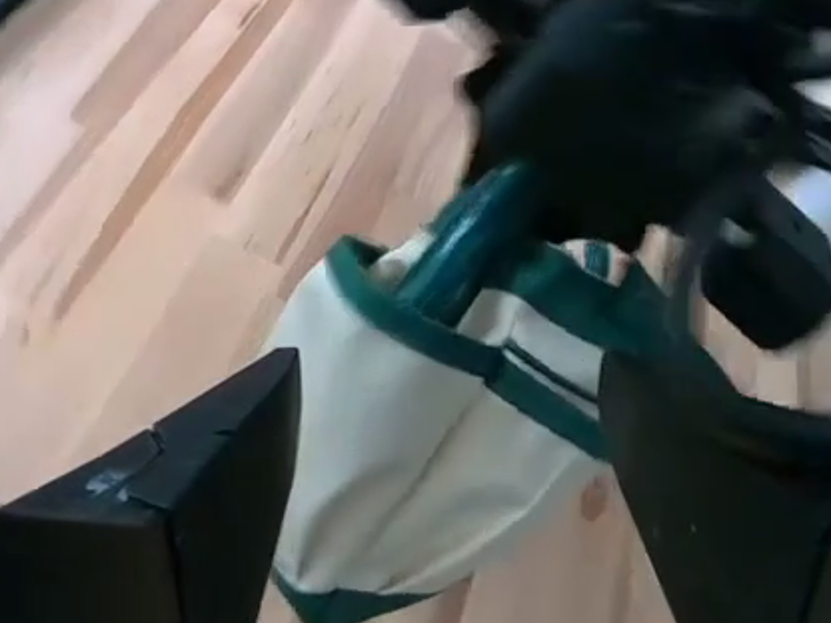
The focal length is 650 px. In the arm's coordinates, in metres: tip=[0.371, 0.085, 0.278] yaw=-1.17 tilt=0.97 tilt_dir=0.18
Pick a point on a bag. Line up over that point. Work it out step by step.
Bag: at (450, 446)
Where the gripper would land: (312, 534)
Error right in the picture ≈ 0.036 m
Error up in the picture ≈ 0.023 m
Picture right, in the arm's axes = (cos(yaw), sin(yaw)) = (cos(-1.17), sin(-1.17)) = (0.390, -0.921)
Picture up, in the arm's axes = (-sin(yaw), cos(yaw)) = (0.921, 0.390)
Move = error right × picture right + error up × picture up = 0.036 × (0.390, -0.921) + 0.023 × (0.921, 0.390) = (0.035, -0.024) m
New position = tip + move = (0.371, 0.085) + (0.035, -0.024) = (0.406, 0.061) m
Length of the move = √(0.035² + (-0.024)²) = 0.042 m
Lined up before the move (within 0.02 m)? 0.042 ≥ 0.02, so no
